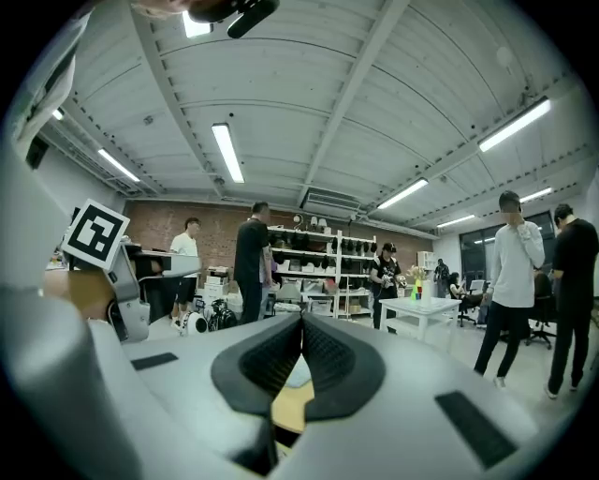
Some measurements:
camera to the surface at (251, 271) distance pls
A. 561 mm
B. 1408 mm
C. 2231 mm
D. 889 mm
B
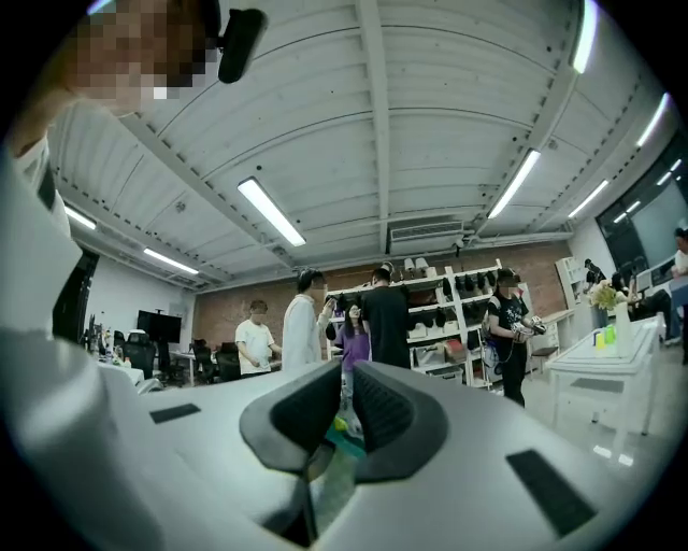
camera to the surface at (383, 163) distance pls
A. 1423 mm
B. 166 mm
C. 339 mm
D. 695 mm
A
